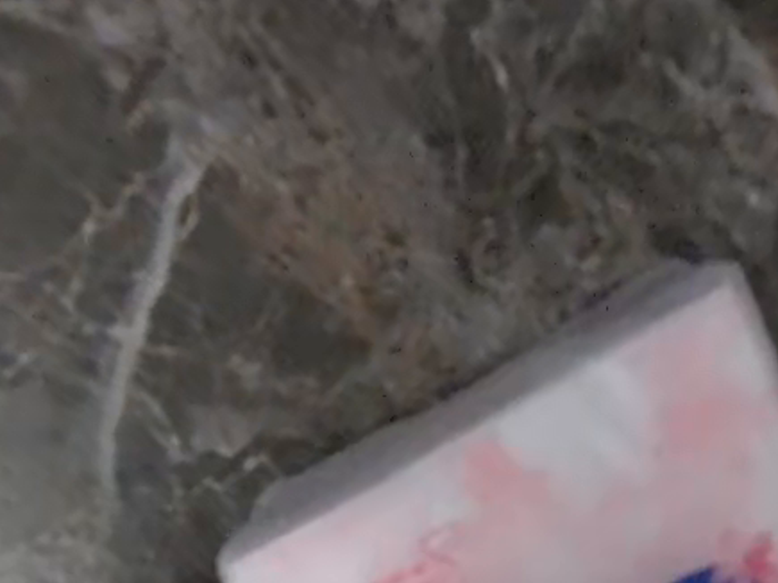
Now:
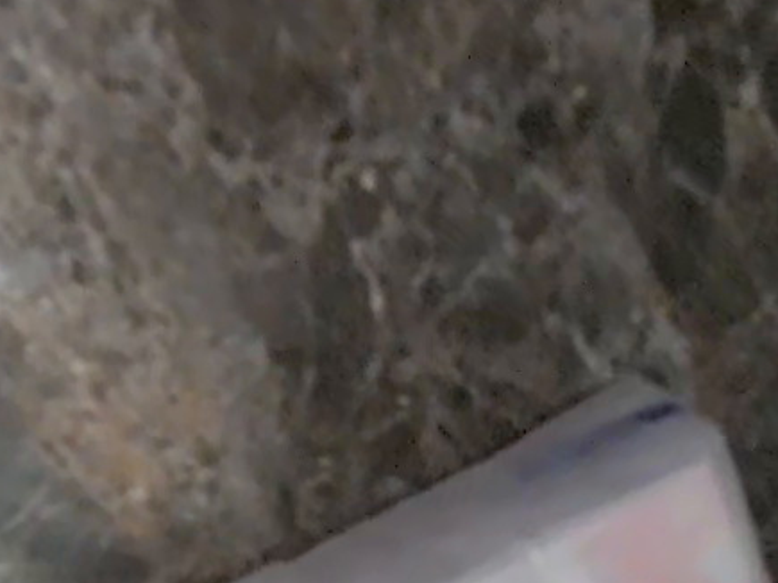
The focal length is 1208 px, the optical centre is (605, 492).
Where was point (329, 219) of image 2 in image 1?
[450, 16]
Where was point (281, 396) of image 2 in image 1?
[442, 174]
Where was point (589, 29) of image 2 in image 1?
out of view
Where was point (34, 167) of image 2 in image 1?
[219, 31]
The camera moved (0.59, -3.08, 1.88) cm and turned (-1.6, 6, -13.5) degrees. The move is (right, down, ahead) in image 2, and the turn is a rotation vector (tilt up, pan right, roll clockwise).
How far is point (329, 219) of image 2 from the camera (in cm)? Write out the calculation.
Match in image 1: (450, 16)
Lens distortion: small, but non-square pixels can throw off triangulation
Depth ≈ 10.0 cm
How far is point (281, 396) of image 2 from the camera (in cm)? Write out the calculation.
Match in image 1: (442, 174)
Lens distortion: small, but non-square pixels can throw off triangulation
Depth ≈ 10.2 cm
